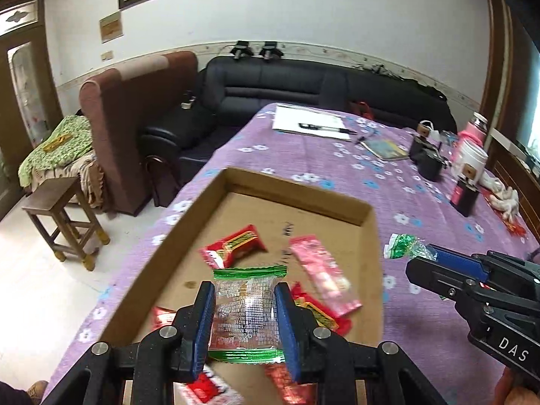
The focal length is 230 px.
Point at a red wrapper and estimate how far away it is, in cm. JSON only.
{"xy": [233, 246], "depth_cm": 22.8}
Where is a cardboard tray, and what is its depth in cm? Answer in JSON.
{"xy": [295, 190], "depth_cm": 28.3}
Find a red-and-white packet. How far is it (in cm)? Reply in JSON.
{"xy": [208, 397], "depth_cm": 13.5}
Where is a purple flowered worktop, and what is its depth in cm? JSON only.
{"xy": [341, 164], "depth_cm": 39.2}
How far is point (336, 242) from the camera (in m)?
0.258
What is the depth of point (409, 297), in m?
0.202
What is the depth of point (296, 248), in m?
0.236
